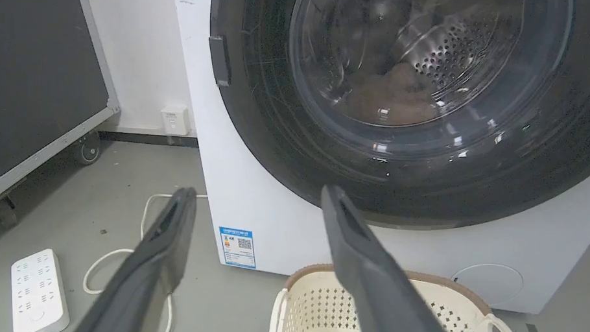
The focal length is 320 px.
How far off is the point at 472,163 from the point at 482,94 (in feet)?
0.31

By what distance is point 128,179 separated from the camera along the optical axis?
1.03 metres

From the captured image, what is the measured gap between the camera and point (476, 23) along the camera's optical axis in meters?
0.40

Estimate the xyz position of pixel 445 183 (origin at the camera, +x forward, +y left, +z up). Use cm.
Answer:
(43.8, -19.8, -2.5)

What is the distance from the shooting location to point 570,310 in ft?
2.06

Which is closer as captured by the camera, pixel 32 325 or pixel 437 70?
pixel 437 70

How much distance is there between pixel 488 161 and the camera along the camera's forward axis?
0.42 metres

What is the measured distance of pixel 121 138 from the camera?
126.9 cm

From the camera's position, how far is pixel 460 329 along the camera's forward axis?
0.49 metres

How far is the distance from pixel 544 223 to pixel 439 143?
0.20m

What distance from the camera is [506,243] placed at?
51.8 cm

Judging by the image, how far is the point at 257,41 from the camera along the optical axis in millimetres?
401

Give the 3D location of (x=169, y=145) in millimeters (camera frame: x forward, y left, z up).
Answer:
(1237, 506, 81)

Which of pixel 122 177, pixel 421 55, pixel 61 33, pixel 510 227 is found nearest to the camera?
pixel 421 55

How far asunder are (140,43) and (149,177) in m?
0.46

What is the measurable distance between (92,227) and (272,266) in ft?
1.82

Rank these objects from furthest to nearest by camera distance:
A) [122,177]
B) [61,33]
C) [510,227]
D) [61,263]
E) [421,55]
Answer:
1. [122,177]
2. [61,33]
3. [61,263]
4. [510,227]
5. [421,55]

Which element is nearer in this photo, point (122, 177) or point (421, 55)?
point (421, 55)

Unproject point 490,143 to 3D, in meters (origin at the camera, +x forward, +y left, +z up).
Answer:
(0.424, -0.248, 0.028)

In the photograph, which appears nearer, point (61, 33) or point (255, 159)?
point (255, 159)

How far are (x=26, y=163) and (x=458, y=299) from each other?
106.7cm

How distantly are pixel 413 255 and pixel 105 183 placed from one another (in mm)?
967

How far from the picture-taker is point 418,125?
476 millimetres
